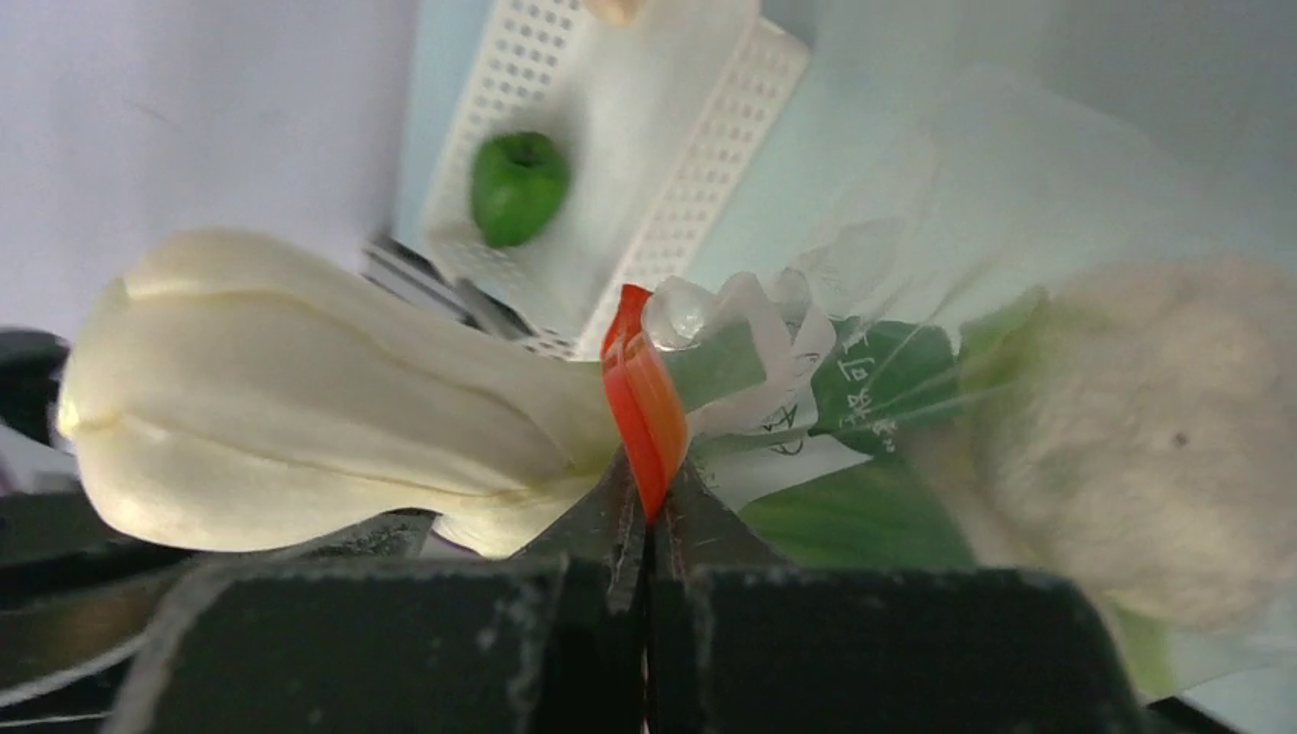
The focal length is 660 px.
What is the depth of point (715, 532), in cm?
8.8
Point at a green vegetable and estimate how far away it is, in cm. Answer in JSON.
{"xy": [520, 167], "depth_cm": 50.5}
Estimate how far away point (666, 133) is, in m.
0.481
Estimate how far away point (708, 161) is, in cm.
39.9
